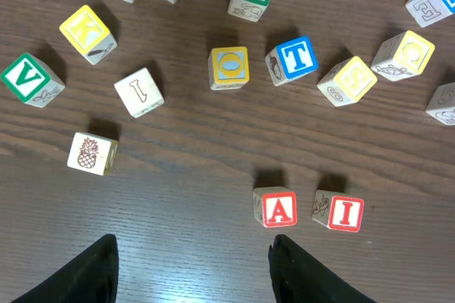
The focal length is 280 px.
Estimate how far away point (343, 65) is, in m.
0.238
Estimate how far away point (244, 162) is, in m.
0.264
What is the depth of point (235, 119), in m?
0.261
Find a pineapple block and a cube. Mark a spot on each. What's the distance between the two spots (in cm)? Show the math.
Pineapple block: at (91, 158), depth ≈ 22.5 cm
Cube: at (29, 77), depth ≈ 21.9 cm
Difference across the image ≈ 8.0 cm
Depth difference = 22.5 − 21.9 = 0.6 cm
Distance = √(difference across the image² + depth difference²) = √(8.0² + 0.6²) = 8.0 cm
